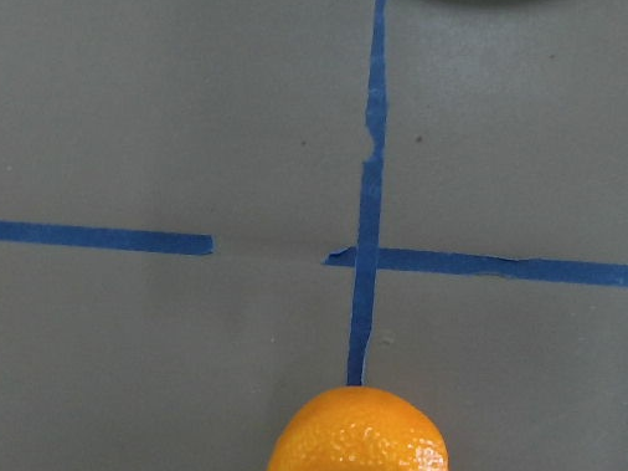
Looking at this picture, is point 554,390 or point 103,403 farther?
point 103,403

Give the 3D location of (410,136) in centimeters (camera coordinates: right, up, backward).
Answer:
(4.6, 4.7, -27.1)

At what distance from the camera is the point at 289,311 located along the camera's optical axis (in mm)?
268

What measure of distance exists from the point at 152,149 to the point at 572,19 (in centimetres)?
21.3

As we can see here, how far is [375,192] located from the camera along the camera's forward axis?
0.884 feet

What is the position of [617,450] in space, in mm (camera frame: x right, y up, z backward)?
(133, -94, -248)

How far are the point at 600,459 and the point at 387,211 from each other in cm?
14.3

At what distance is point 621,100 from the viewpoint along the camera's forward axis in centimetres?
26.2

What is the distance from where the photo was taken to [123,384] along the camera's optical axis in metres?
0.27

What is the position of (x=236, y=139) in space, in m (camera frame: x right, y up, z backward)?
(-0.038, 0.046, -0.279)

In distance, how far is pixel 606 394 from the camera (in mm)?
250

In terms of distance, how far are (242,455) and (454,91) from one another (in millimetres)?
196

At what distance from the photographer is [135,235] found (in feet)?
0.92

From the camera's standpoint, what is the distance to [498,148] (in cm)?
26.6

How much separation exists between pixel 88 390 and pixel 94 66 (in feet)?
0.52

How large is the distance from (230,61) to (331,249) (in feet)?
0.35

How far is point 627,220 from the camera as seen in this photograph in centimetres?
25.7

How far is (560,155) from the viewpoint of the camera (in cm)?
26.3

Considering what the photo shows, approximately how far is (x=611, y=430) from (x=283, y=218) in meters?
0.17

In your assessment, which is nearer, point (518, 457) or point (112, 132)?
point (518, 457)

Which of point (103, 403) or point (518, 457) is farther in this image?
point (103, 403)
